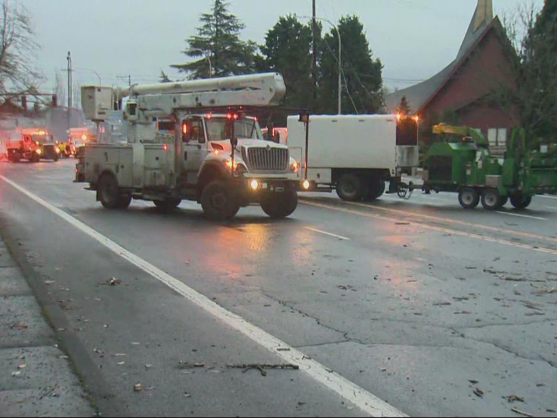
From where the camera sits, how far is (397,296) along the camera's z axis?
396 inches

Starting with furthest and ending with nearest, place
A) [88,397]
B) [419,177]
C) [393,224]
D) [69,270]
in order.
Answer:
[419,177] → [393,224] → [69,270] → [88,397]

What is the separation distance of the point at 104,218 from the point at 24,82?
38218mm

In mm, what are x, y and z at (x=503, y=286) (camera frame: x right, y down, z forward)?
(3184, 1105, 10848)

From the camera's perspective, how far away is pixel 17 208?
21.9 m

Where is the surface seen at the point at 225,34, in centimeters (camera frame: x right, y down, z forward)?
(-521, -1721, 7613)

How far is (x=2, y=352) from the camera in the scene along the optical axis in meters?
7.09

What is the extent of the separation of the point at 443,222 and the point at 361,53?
4531cm

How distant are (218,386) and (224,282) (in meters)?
4.72

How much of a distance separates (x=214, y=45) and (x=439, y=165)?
176ft

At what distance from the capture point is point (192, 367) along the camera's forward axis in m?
6.73

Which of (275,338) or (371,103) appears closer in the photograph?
(275,338)

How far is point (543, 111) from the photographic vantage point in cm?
4098

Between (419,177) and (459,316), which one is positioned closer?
(459,316)

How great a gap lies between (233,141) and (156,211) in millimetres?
4208

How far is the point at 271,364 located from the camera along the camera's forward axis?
6.83 metres

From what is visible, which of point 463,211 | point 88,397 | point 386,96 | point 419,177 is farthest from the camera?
point 386,96

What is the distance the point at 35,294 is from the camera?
9685 mm

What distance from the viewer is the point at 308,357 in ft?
23.3

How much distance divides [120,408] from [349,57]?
59157 mm

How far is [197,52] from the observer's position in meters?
76.1

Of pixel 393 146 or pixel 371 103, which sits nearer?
pixel 393 146

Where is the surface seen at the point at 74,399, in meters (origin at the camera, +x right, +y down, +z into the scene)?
(-1.55, 1.44, 5.86)
